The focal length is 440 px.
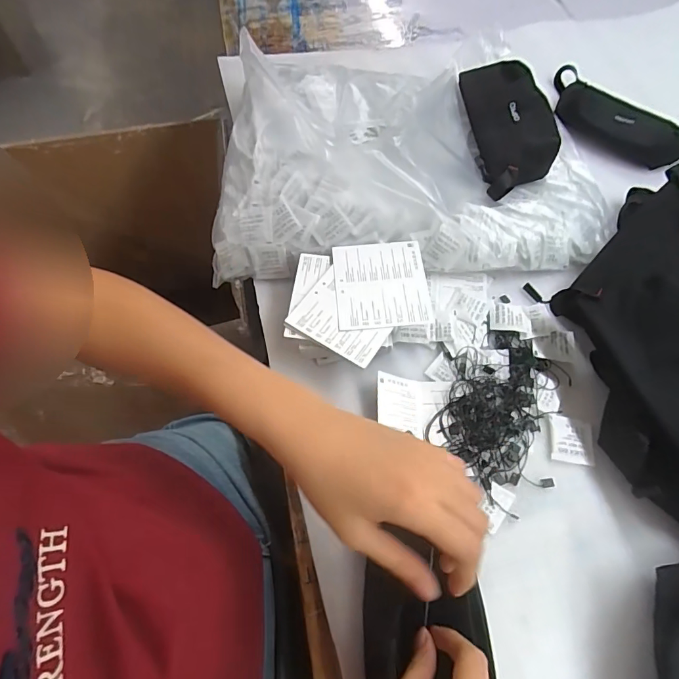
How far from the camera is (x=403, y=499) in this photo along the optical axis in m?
0.239

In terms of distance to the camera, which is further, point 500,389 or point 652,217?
point 652,217

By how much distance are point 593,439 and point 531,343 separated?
0.348 ft

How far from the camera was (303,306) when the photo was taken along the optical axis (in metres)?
0.423

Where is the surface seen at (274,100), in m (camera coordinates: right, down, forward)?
(-0.079, -0.290, 0.529)

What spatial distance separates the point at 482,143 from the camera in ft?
1.836

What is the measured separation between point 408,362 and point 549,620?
24.0 cm

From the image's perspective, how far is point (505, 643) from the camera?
1.105ft

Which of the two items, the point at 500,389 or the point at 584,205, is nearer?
the point at 500,389

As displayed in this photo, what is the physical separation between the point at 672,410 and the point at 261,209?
1.389 ft

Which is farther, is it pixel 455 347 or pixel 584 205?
pixel 584 205

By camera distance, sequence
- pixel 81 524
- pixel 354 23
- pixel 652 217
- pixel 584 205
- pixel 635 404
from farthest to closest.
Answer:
pixel 354 23 → pixel 584 205 → pixel 652 217 → pixel 635 404 → pixel 81 524

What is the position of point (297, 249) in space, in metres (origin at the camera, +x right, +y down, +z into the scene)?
(-0.045, -0.097, 0.468)

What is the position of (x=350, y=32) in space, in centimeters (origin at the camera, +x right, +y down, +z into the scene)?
(2.0, -52.5, 74.8)

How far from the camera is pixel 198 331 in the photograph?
1.043 ft

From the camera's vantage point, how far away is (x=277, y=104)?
0.524 metres

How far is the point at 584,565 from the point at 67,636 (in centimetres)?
37.0

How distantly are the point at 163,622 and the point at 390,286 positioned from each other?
1.045 feet

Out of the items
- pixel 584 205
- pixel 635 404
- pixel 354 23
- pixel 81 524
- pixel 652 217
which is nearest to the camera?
pixel 81 524

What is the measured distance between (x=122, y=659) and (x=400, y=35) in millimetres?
882

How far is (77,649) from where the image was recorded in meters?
0.228

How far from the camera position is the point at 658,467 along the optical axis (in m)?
0.351

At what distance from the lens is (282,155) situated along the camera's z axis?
18.83 inches
